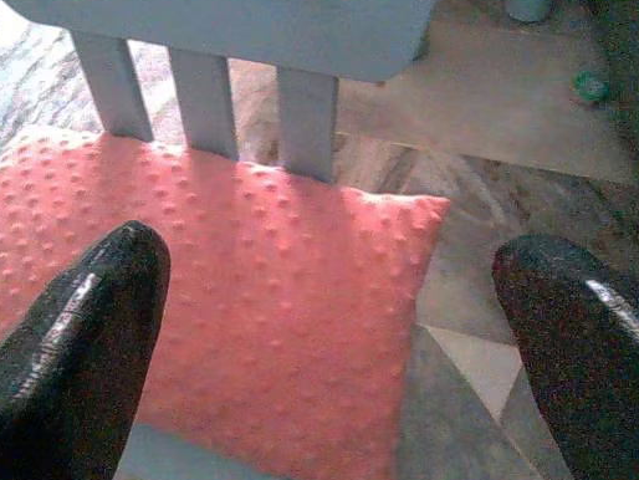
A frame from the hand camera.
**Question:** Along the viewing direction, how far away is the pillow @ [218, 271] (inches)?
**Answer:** 14.6

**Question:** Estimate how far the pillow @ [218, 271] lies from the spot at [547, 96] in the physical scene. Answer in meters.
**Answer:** 0.777

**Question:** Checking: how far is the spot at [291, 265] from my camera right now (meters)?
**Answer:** 0.374

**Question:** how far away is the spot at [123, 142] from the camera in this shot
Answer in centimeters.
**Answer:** 45.4

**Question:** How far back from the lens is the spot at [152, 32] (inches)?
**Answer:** 14.4

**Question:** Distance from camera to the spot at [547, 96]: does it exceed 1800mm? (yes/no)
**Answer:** no

